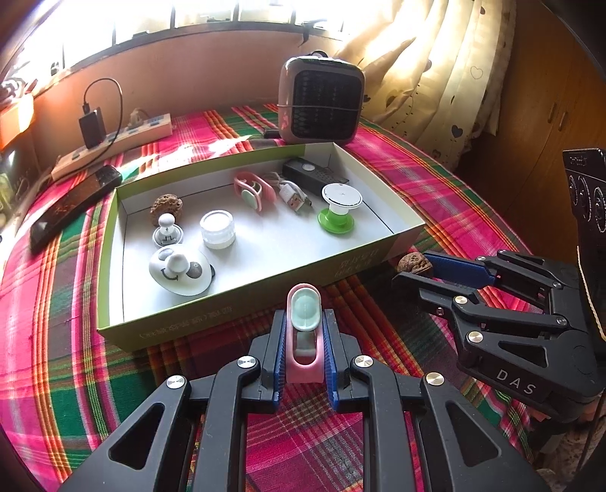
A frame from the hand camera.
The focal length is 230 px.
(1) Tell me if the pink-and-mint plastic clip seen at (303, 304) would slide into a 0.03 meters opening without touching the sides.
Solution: Yes
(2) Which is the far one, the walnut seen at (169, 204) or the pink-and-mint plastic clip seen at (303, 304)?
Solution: walnut
